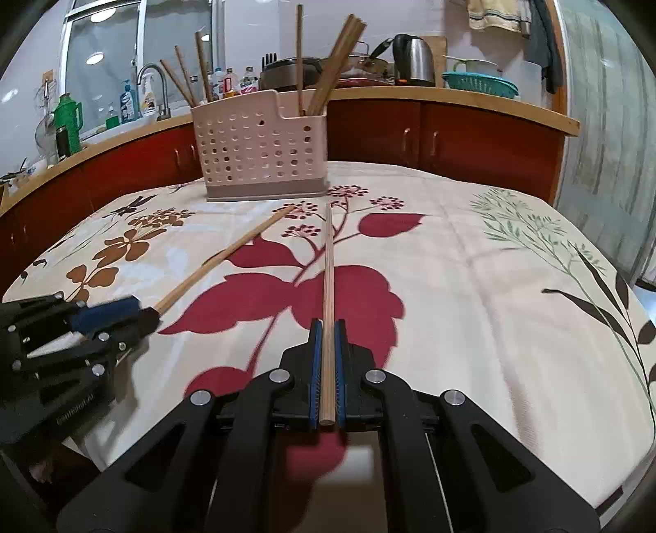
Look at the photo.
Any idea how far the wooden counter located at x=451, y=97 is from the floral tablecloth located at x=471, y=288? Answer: Approximately 0.557 meters.
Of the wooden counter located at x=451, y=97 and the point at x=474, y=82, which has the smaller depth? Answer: The wooden counter located at x=451, y=97.
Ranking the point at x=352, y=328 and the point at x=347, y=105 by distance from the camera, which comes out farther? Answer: The point at x=347, y=105 sits farther back.
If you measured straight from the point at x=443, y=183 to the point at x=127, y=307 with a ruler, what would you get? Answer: They're about 0.437 meters apart.
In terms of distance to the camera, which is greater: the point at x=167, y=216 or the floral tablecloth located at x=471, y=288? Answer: I'd go with the point at x=167, y=216.
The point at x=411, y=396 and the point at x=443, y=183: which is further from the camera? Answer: Farther: the point at x=443, y=183
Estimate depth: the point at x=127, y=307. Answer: Approximately 0.132 meters.
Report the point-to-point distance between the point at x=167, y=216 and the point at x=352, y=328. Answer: About 0.317 meters apart.
